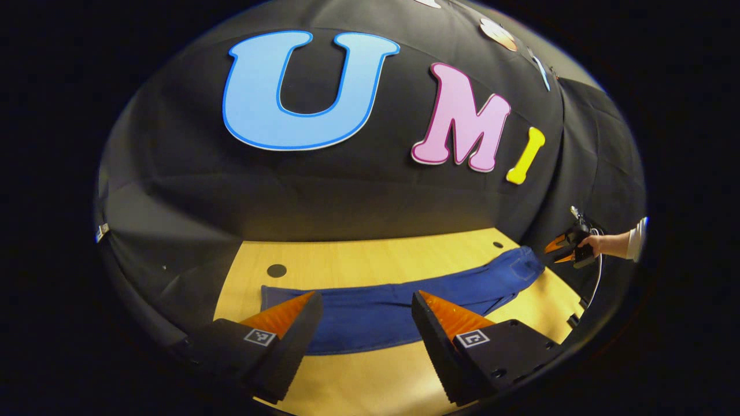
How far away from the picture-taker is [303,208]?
1.394ft

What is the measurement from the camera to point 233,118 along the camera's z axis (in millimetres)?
217

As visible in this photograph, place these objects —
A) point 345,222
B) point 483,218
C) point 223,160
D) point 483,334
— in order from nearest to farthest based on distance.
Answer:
1. point 483,334
2. point 223,160
3. point 345,222
4. point 483,218

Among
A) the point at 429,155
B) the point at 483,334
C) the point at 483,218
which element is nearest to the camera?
the point at 483,334

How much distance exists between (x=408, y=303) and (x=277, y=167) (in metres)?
0.436

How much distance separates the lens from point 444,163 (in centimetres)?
41.3

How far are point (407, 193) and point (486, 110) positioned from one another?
31.5cm

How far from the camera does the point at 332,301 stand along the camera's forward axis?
36.0 cm

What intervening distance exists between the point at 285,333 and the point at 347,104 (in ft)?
1.133

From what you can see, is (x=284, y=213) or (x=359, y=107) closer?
(x=359, y=107)

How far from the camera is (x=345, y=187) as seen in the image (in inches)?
15.97

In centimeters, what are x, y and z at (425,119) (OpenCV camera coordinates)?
(10.2, -20.7, 31.9)

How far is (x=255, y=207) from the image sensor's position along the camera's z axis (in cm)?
38.4

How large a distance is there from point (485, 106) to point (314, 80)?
35.8 cm

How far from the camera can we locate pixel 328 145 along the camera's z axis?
319 millimetres

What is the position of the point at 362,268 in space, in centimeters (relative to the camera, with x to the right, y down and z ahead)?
(-3.0, 17.2, 48.4)

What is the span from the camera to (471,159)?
0.413m

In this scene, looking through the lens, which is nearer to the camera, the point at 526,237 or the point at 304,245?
the point at 304,245

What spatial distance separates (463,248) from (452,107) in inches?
20.59

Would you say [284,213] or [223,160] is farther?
[284,213]

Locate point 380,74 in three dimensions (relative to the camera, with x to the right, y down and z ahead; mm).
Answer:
(11, -266, 234)

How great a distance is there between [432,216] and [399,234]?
0.405 feet

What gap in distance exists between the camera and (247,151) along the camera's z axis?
277 millimetres
